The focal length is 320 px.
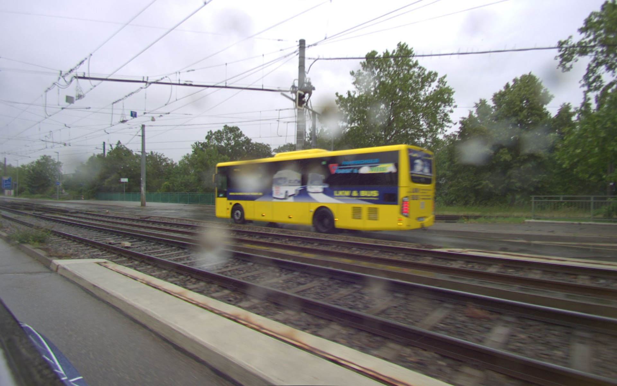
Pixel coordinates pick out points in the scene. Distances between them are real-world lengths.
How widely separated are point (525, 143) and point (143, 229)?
29.8m

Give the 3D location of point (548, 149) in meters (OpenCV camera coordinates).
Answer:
(21.91, -3.71, 28.76)

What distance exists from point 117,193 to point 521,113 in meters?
64.0

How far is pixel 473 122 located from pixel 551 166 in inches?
301

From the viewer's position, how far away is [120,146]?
6163 cm

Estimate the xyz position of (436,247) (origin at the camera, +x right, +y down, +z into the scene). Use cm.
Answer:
(359, 146, 865)

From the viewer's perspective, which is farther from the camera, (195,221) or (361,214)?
(195,221)

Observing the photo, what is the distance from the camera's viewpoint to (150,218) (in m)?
19.8

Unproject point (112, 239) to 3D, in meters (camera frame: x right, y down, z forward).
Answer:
(-6.69, 1.61, 11.24)

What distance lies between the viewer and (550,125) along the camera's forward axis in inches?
1070

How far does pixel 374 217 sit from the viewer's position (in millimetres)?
10591

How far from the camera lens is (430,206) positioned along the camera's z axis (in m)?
9.41

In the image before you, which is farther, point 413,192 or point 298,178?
point 298,178

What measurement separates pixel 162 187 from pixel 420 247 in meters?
55.2

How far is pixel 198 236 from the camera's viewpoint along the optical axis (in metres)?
11.0

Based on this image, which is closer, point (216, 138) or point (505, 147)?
point (505, 147)

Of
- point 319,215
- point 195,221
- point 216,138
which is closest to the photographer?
point 319,215

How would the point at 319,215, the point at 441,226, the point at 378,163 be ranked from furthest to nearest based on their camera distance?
the point at 319,215 → the point at 378,163 → the point at 441,226

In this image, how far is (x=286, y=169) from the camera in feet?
43.9

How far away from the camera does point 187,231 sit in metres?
13.5

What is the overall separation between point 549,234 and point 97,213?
29.4 meters

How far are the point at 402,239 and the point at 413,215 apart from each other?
3.60 feet

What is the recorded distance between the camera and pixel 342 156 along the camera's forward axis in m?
11.6
